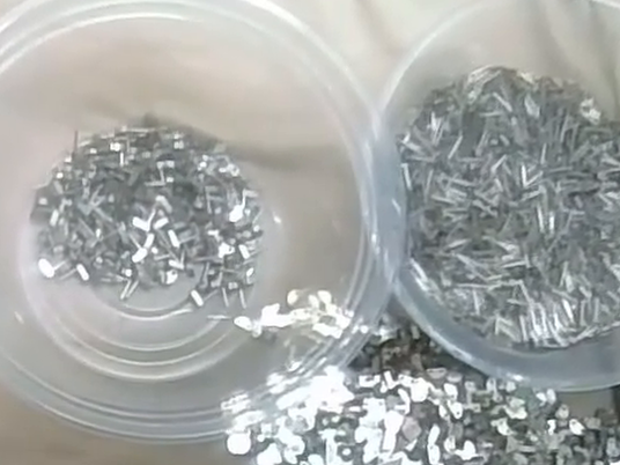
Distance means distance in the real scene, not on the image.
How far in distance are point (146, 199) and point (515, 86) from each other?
131mm

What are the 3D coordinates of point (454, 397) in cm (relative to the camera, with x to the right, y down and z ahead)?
(4.9, 5.7, 29.2)

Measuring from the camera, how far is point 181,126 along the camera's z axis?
0.953ft

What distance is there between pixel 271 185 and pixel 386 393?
0.269 feet

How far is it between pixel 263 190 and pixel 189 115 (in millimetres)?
37

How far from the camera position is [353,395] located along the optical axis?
28.3cm

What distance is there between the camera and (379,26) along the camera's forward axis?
0.321 metres

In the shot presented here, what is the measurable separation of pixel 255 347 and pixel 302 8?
4.92 inches

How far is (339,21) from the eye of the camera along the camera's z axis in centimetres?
31.9

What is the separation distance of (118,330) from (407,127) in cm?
11.6

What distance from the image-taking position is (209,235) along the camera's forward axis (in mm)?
286

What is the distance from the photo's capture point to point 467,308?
27.5cm

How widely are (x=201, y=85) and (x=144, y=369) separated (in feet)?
0.333

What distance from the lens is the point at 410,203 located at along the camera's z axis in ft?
0.915

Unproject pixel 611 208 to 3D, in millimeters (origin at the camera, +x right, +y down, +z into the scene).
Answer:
(98, -6, 298)

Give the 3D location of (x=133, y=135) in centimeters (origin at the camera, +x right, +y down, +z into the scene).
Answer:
(-6.1, -3.3, 28.6)

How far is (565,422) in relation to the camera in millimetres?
298

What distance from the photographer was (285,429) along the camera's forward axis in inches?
10.75
